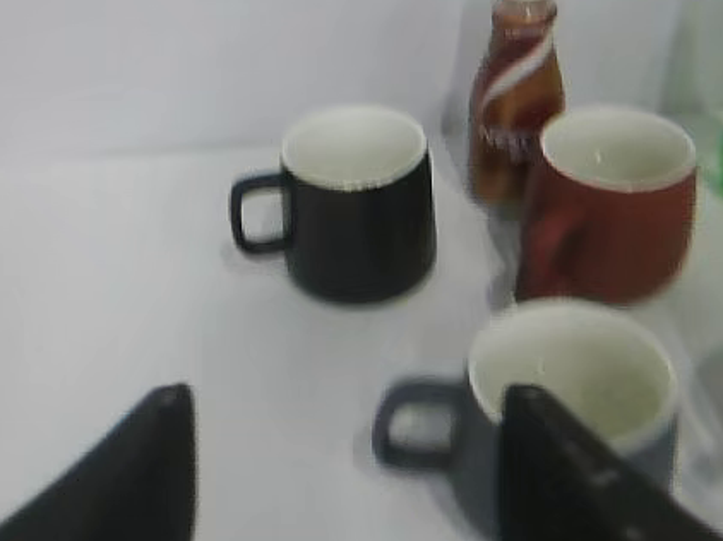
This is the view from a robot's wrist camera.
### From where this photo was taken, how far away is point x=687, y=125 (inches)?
24.1 inches

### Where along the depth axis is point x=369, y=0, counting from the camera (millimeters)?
547 millimeters

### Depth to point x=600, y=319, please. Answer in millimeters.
352 millimeters

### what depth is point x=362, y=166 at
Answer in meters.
0.484 meters

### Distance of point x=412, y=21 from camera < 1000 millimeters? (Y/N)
Y

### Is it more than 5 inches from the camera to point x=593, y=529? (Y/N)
N

